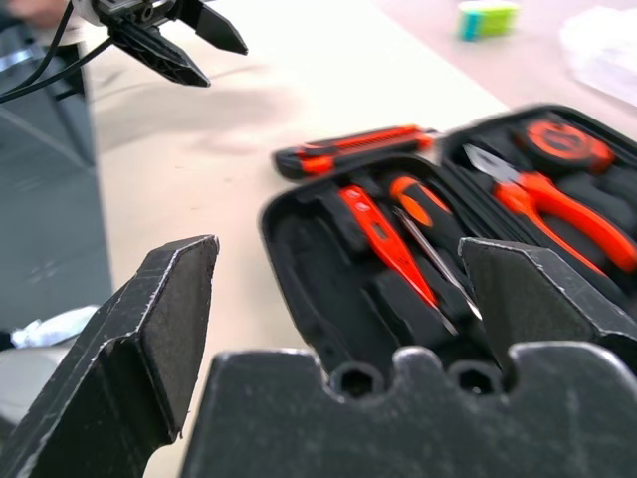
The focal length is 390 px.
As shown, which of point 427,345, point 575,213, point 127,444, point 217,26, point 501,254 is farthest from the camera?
point 217,26

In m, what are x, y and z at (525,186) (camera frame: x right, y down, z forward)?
(0.150, -0.035, 0.282)

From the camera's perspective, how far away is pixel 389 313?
230 mm

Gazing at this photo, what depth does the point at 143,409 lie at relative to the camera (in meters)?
0.06

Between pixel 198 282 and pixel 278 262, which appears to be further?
pixel 278 262

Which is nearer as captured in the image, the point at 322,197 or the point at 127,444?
the point at 127,444

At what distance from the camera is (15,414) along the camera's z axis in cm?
35.7

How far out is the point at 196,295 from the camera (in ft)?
0.28

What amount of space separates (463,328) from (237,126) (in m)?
0.27

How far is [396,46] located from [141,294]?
1.631ft

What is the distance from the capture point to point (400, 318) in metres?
0.22

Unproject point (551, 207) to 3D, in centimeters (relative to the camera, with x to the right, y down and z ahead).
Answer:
(16.3, -1.9, 27.2)

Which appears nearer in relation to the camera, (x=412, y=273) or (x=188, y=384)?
(x=188, y=384)

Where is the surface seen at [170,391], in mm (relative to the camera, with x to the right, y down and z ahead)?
(-24, 26, 67)

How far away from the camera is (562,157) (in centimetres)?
29.3

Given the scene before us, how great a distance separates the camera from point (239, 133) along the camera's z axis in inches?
14.77

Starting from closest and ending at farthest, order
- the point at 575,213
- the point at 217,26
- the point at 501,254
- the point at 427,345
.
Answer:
the point at 501,254
the point at 427,345
the point at 575,213
the point at 217,26

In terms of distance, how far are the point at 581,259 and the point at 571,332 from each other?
0.21 m

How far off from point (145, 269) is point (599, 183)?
1.045 ft

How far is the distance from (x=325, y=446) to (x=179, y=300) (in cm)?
4.3

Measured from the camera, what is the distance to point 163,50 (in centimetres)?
30.9

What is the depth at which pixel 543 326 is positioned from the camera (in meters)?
0.07

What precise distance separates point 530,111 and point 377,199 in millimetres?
162
